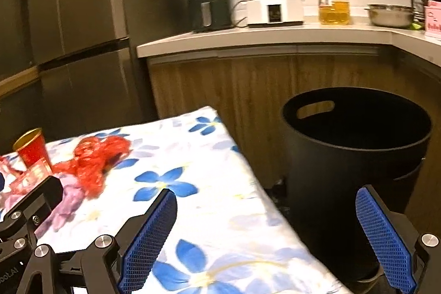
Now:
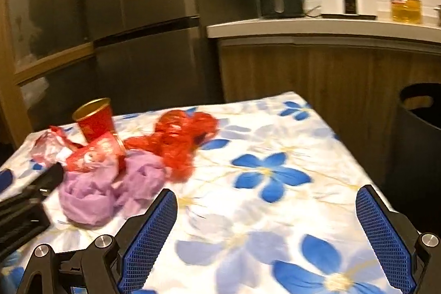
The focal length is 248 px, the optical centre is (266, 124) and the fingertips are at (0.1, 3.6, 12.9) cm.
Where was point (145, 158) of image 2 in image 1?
[66, 180]
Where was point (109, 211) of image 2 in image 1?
[42, 225]
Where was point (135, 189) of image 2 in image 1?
[60, 206]
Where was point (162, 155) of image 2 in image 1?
[77, 176]
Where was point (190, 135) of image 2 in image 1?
[101, 158]
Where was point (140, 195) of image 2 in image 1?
[63, 210]
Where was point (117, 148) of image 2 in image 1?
[46, 172]
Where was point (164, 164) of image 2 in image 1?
[80, 184]
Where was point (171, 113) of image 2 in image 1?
[86, 139]
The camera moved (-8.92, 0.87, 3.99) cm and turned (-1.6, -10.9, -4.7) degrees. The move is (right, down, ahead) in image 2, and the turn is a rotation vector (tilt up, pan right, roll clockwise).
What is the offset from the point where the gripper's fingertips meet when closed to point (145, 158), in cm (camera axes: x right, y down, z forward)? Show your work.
Same point in image 1: (66, 180)
Lens distortion: too large to triangulate
Depth by eye ≈ 27.0 cm
Right of the camera ≈ -14.5 cm
Down from the camera ≈ 4.1 cm
From the fingertips = (right, down, depth) − fingertips = (-14.5, 4.1, 27.0) − (0.1, 3.6, 12.9) = (-14.6, 0.5, 14.1) cm
Would the fingertips close on that exact spot? no
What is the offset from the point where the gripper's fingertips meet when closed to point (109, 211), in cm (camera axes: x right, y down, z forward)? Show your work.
Same point in image 1: (42, 225)
Lens distortion: too large to triangulate
Depth by eye ≈ 21.8 cm
Right of the camera ≈ -17.1 cm
Down from the camera ≈ 9.5 cm
From the fingertips = (right, down, depth) − fingertips = (-17.1, 9.5, 21.8) − (0.1, 3.6, 12.9) = (-17.2, 5.9, 8.9) cm
Would the fingertips close on that exact spot? no
